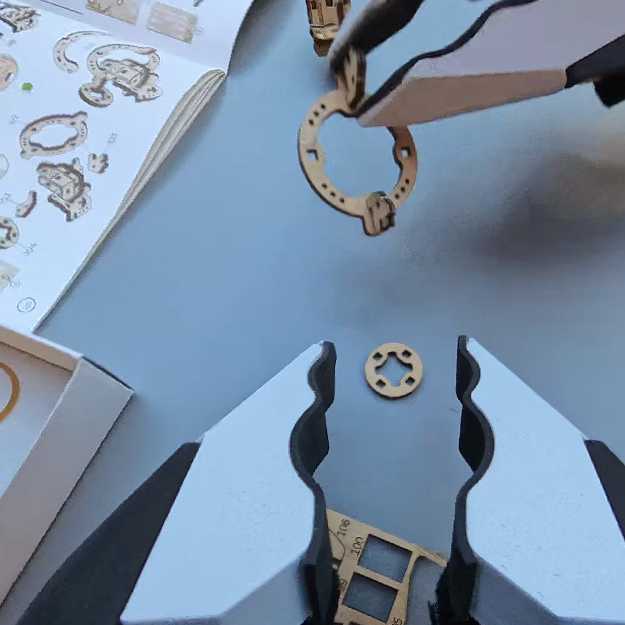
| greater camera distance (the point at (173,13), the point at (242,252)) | The point at (173,13). |
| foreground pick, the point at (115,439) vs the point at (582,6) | The point at (582,6). |
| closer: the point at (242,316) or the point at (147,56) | The point at (242,316). |
